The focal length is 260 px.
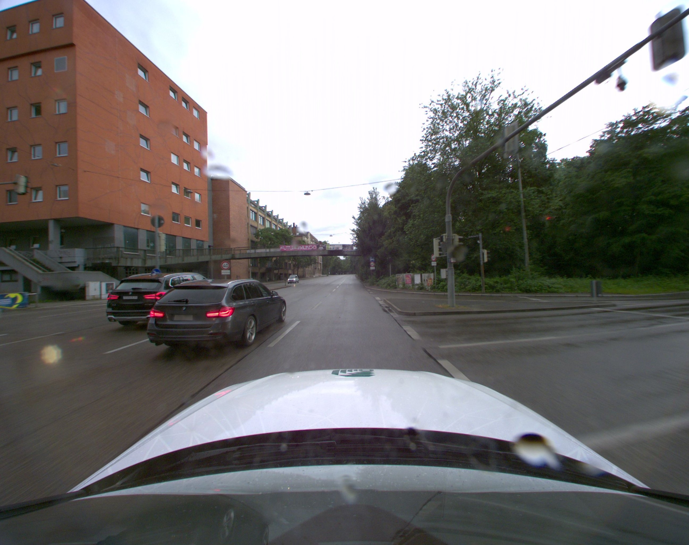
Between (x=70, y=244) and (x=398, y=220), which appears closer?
(x=70, y=244)

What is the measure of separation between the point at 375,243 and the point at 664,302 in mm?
22229

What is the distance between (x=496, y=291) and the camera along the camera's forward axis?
63.4ft

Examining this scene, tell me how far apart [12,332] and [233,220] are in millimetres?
42555

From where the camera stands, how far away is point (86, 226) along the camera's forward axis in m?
26.9

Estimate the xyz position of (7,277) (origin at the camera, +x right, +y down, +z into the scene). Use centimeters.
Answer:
(-3283, 58, 2472)

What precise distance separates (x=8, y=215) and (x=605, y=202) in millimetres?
59016

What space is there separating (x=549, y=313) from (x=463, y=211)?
1894 cm

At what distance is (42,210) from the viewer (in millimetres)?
23996

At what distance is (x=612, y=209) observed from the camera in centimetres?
2690

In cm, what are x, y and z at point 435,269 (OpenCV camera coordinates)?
(865, -13, 2591)

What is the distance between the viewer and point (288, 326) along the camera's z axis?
7.52 metres

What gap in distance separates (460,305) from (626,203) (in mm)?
26210

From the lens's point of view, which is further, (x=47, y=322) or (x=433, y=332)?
(x=47, y=322)

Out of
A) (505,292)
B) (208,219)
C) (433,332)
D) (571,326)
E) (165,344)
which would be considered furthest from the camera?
(208,219)

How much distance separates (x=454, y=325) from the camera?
7.61m

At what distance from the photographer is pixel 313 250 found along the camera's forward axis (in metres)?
42.4

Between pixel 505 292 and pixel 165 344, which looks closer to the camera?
pixel 165 344

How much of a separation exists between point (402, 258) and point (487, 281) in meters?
10.9

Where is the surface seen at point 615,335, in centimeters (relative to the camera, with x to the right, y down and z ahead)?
(668, 160, 648)

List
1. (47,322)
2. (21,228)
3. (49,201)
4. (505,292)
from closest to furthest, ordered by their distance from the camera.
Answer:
(47,322) → (505,292) → (49,201) → (21,228)

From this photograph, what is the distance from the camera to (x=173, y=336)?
4192 mm

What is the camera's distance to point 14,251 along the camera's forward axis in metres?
23.4
